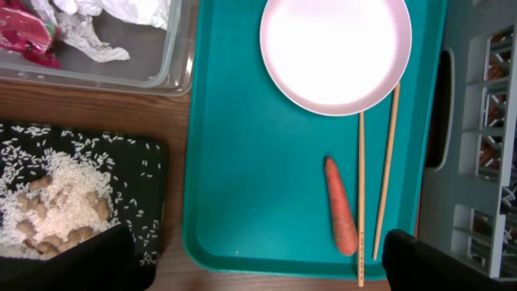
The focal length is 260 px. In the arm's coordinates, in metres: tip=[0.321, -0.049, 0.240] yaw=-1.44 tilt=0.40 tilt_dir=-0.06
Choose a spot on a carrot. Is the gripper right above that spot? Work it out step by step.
Carrot: at (343, 225)
Going straight down, the gripper lands at: (243, 160)
Offset right in the picture ≈ 0.125 m
Offset up in the picture ≈ -0.080 m
Picture right, in the arm's axes = (cos(yaw), sin(yaw)) = (cos(-1.44), sin(-1.44)) = (0.130, -0.991)
Picture up, in the arm's axes = (-sin(yaw), cos(yaw)) = (0.991, 0.130)
Move = offset right * picture right + offset up * picture up = 0.125 * (0.130, -0.991) + (-0.080) * (0.991, 0.130) = (-0.063, -0.134) m
New position = tip + move = (0.321, -0.049) + (-0.063, -0.134) = (0.258, -0.183) m
Distance to move = sqrt((-0.063)^2 + (-0.134)^2) = 0.148 m
Lined up (within 0.02 m)? 0.148 >= 0.02, so no
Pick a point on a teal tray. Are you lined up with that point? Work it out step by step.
Teal tray: at (257, 229)
Going straight down, the gripper lands at: (243, 160)
Offset right in the picture ≈ 0.018 m
Offset up in the picture ≈ -0.092 m
Picture right, in the arm's axes = (cos(yaw), sin(yaw)) = (cos(-1.44), sin(-1.44)) = (0.130, -0.991)
Picture up, in the arm's axes = (-sin(yaw), cos(yaw)) = (0.991, 0.130)
Move = offset right * picture right + offset up * picture up = 0.018 * (0.130, -0.991) + (-0.092) * (0.991, 0.130) = (-0.089, -0.030) m
New position = tip + move = (0.321, -0.049) + (-0.089, -0.030) = (0.232, -0.079) m
Distance to move = sqrt((-0.089)^2 + (-0.030)^2) = 0.094 m
Lined up (within 0.02 m)? 0.094 >= 0.02, so no
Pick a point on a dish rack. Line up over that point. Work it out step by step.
Dish rack: at (469, 203)
Going straight down, the gripper lands at: (243, 160)
Offset right in the picture ≈ 0.251 m
Offset up in the picture ≈ -0.041 m
Picture right, in the arm's axes = (cos(yaw), sin(yaw)) = (cos(-1.44), sin(-1.44)) = (0.130, -0.991)
Picture up, in the arm's axes = (-sin(yaw), cos(yaw)) = (0.991, 0.130)
Move = offset right * picture right + offset up * picture up = 0.251 * (0.130, -0.991) + (-0.041) * (0.991, 0.130) = (-0.008, -0.254) m
New position = tip + move = (0.321, -0.049) + (-0.008, -0.254) = (0.313, -0.303) m
Distance to move = sqrt((-0.008)^2 + (-0.254)^2) = 0.254 m
Already lined up (within 0.02 m)? 0.254 >= 0.02, so no
